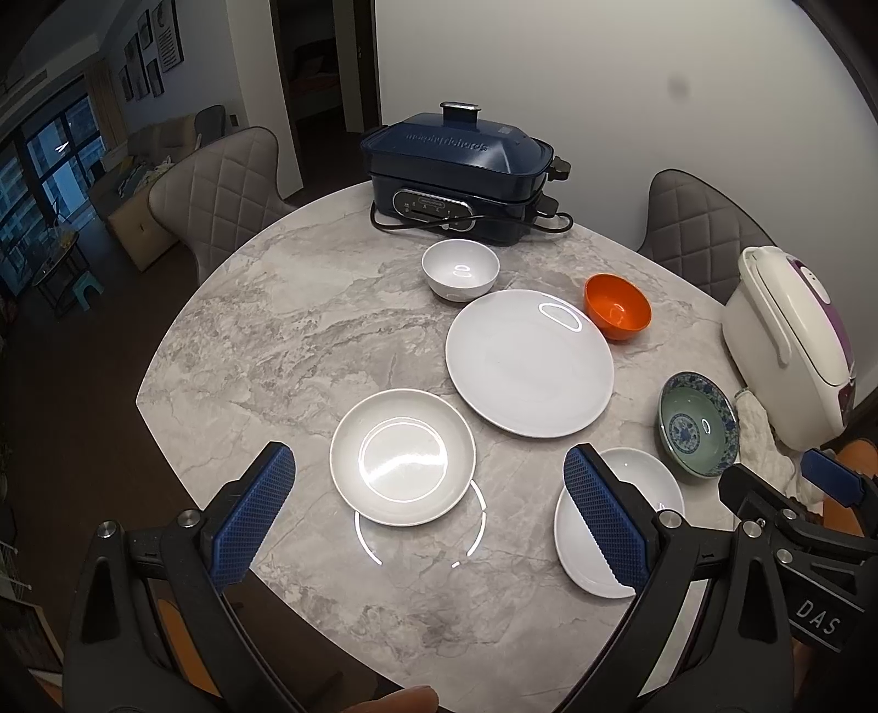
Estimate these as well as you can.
If you resized a life-size image of the large white plate at (532, 365) to match the actual dimensions of the orange bowl at (620, 310), would you be enlarging it?
A: no
B: yes
=> A
Is the statement that the large white plate at (532, 365) outsizes the white bowl at (461, 271) in real life untrue?
A: yes
B: no
=> B
Which half of the photo would you search to find the dark blue patterned bowl at (696, 417), left or right?
A: right
B: left
=> A
If this photo were printed on thin paper, held up to a light and viewed from the back, on which side would the dark blue patterned bowl at (696, 417) be: right or left?
A: left
B: right
=> A
